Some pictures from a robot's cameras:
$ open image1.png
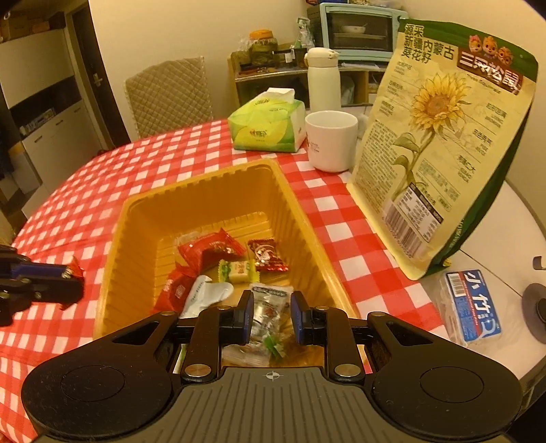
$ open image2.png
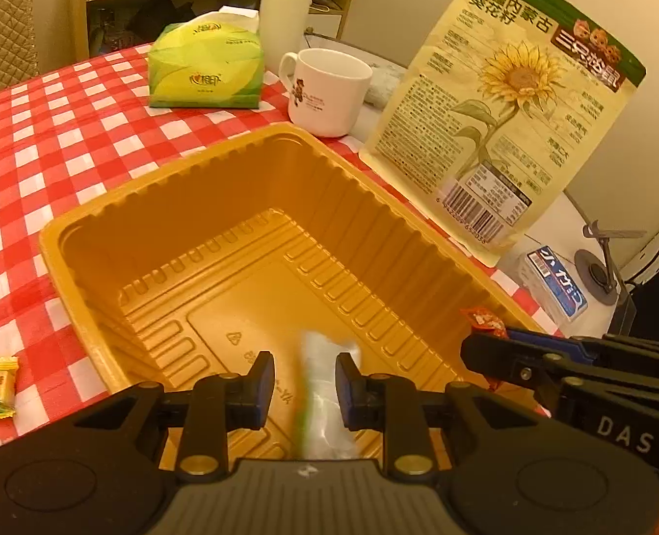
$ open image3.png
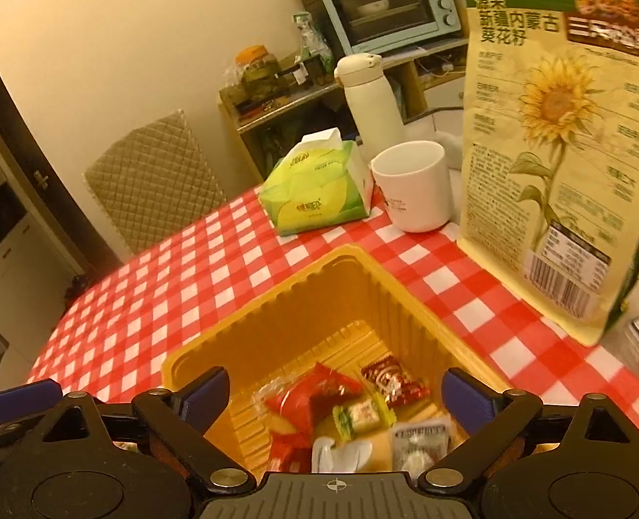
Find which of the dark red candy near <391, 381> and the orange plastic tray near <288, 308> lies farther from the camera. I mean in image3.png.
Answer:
orange plastic tray
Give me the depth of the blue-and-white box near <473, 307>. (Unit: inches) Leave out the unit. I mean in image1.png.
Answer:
7.1
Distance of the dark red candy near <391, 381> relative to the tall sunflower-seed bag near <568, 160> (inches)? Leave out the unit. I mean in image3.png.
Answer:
8.3
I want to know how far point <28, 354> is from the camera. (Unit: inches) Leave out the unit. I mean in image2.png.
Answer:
7.1
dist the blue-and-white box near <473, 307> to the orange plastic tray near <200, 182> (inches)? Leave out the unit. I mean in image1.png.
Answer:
13.6
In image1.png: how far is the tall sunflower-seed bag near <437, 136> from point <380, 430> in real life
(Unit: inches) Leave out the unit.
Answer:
10.0
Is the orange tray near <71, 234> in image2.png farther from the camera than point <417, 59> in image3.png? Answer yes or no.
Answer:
No
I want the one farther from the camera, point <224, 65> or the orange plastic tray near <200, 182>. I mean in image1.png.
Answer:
point <224, 65>
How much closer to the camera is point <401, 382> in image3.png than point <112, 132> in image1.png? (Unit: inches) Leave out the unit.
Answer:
94.9
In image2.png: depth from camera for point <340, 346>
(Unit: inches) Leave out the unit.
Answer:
8.9
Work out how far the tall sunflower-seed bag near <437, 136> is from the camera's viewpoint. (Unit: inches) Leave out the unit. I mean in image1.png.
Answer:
7.8
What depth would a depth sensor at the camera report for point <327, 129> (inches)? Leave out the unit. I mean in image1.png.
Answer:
13.5
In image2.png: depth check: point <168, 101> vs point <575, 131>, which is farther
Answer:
point <168, 101>
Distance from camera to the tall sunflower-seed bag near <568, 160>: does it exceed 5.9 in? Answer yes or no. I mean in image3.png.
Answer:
Yes
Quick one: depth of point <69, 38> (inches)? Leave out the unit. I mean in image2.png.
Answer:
32.7
